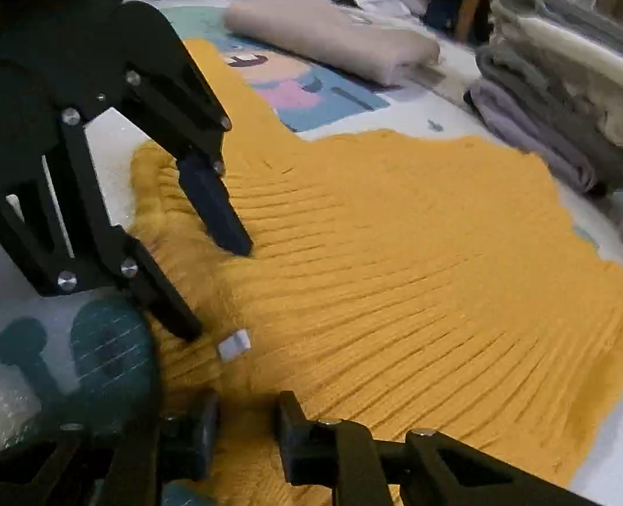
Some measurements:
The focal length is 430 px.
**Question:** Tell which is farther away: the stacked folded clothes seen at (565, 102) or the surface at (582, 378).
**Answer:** The stacked folded clothes seen at (565, 102) is more distant.

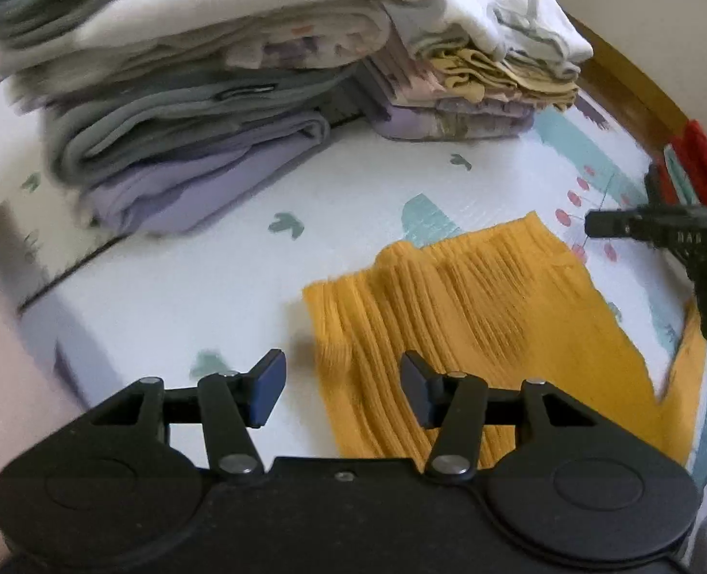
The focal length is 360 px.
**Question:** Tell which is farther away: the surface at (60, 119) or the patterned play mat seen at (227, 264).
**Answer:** The patterned play mat seen at (227, 264) is more distant.

